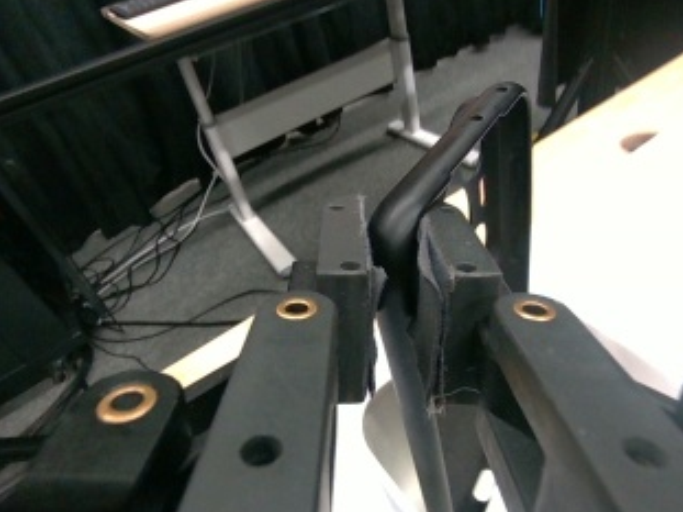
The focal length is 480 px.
Input: hey which is further back, the surface at column 607, row 368 or the surface at column 174, row 108
Output: The surface at column 174, row 108 lies farther out.
Input: hey which is further back, the surface at column 42, row 104 or the surface at column 523, row 51
Output: The surface at column 523, row 51 lies farther out.
Input: hey which is further back, the surface at column 435, row 23 or the surface at column 293, row 203
Output: The surface at column 435, row 23 lies farther out.
Input: Please report the distance between the lens and the surface at column 400, row 124. Measure in feet.
Output: 6.3 ft or so.
Input: For the log: distance between the surface at column 400, row 124 and the surface at column 607, row 368? Measure in feet.
Output: ~6.4 ft
Input: how far away is the surface at column 435, row 23 from the surface at column 293, row 203
Measure in feet.
Output: Just about 4.0 ft.
Input: Straight-line distance, the surface at column 523, row 51 to the surface at column 42, row 104? Measure in feet.
Output: That's roughly 7.2 ft.
